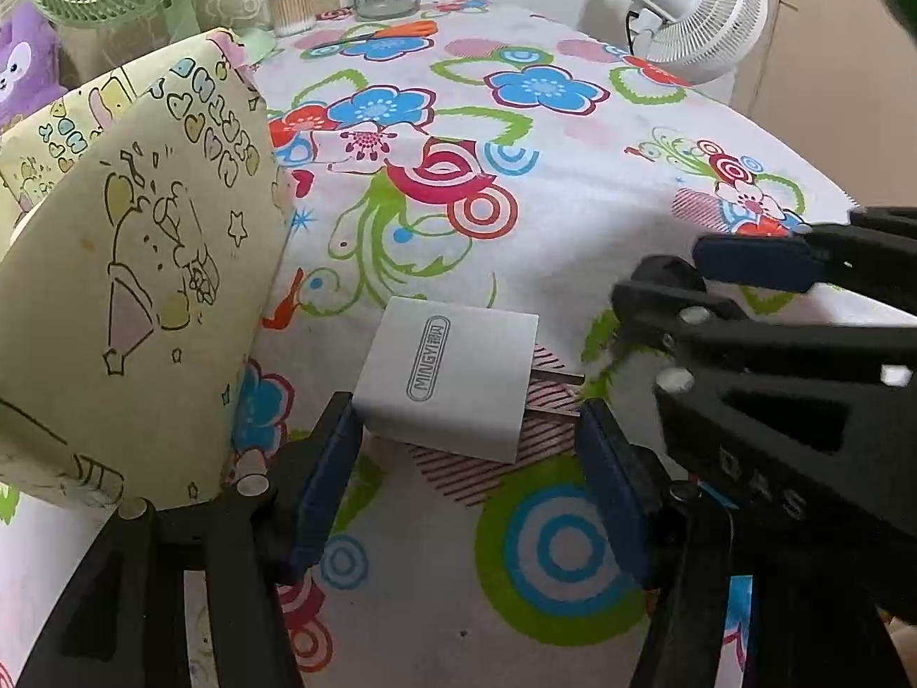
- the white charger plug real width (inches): 1.7
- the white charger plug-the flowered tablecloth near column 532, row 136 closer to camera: white charger plug
